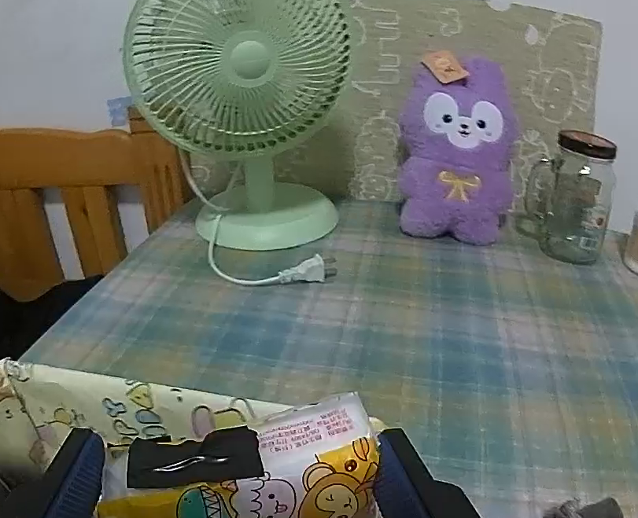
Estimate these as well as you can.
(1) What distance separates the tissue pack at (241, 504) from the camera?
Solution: 0.100 m
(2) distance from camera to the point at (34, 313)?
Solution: 0.777 m
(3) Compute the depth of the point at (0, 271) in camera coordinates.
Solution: 0.822 m
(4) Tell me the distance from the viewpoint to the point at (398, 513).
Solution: 0.093 m
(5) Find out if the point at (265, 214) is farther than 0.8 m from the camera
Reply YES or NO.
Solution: NO
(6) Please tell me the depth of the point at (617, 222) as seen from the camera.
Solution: 0.588 m
